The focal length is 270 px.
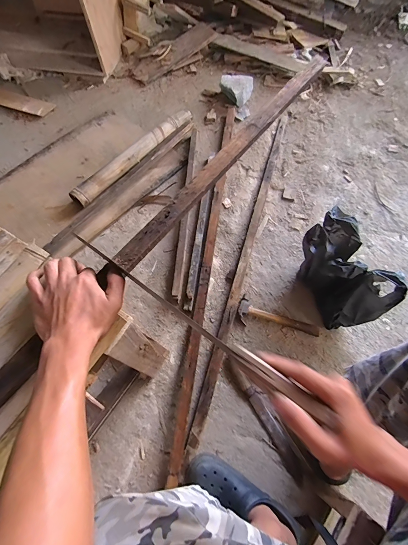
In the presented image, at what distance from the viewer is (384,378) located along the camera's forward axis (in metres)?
0.54

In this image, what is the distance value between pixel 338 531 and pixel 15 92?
1.79 meters

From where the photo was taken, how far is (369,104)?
3.941 feet

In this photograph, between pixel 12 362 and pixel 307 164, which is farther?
pixel 307 164

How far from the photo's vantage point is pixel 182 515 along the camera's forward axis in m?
0.36

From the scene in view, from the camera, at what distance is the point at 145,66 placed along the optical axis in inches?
48.54

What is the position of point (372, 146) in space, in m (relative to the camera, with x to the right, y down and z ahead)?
(0.690, -0.517, 1.121)

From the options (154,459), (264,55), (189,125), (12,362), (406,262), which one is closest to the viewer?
(12,362)

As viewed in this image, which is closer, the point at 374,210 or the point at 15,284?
the point at 15,284

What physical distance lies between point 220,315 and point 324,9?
4.731 ft

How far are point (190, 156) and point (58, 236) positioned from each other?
0.54 meters

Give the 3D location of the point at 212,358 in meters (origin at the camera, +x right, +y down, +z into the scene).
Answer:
(0.025, 0.244, 0.777)

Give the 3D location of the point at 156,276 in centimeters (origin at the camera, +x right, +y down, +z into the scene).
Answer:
(-14.8, 1.3, 85.3)

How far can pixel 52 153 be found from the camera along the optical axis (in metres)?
1.04

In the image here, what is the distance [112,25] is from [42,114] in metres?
0.49

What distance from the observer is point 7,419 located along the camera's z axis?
1.115 ft

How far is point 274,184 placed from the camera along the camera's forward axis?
1027 millimetres

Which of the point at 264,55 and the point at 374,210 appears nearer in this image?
the point at 374,210

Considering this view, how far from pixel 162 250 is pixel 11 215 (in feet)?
1.75

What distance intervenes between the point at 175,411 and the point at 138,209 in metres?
0.65

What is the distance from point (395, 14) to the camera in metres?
1.33

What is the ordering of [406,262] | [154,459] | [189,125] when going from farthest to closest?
[189,125] > [406,262] > [154,459]

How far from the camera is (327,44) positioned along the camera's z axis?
1.29 meters
